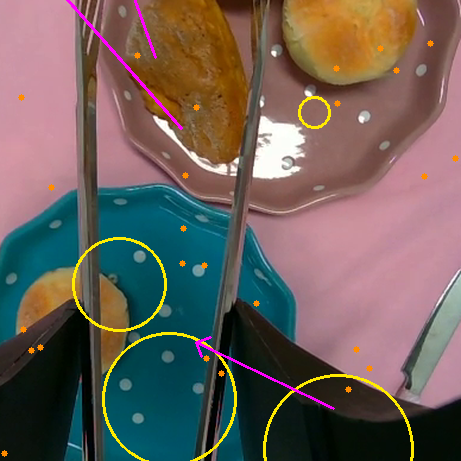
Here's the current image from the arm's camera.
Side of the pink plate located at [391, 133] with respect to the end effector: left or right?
Right!
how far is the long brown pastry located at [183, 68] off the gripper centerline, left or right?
About 0.9 centimeters to the right.
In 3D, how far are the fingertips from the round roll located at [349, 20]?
It measures 17.8 centimeters.
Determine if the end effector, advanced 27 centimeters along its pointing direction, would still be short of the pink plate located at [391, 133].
No.
